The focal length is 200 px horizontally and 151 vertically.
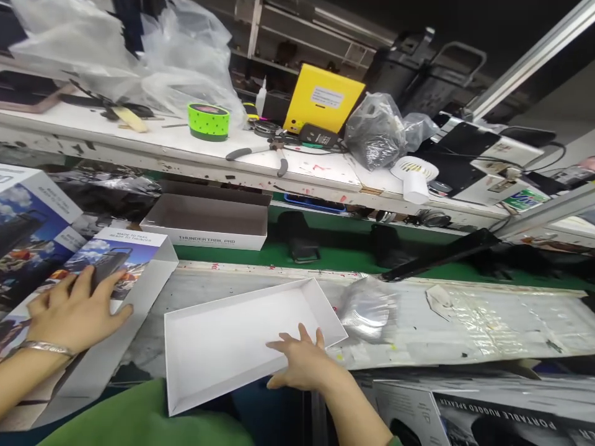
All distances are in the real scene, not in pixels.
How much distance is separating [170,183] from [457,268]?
4.406 feet

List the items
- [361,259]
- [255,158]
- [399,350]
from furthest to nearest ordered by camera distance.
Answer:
[361,259] > [399,350] > [255,158]

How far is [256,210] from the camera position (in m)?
0.721

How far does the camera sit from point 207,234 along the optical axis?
23.66 inches

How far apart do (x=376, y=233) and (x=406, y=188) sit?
0.587 m

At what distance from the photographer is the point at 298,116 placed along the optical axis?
0.420 metres

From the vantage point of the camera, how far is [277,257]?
691 mm

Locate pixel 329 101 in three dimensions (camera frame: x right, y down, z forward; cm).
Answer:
(6.2, -31.7, 39.2)

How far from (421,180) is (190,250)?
686 mm

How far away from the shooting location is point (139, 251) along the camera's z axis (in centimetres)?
38.8

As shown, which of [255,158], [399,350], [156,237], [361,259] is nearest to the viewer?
[255,158]

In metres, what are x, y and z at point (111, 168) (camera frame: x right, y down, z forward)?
(-0.746, -0.287, 0.759)

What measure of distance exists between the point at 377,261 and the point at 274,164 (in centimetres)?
71.7

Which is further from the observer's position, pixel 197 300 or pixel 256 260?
pixel 256 260

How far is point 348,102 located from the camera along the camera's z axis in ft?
1.283

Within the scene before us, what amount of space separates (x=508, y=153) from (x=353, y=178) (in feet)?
1.001

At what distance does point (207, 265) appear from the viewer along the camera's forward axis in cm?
60.0

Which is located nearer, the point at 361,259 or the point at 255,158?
the point at 255,158

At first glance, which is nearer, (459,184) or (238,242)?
(459,184)

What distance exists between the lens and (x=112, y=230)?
0.400m

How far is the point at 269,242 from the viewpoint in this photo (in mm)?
741

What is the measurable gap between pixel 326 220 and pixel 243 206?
372 millimetres

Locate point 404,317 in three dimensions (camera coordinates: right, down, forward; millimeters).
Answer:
(358, 425, 662)
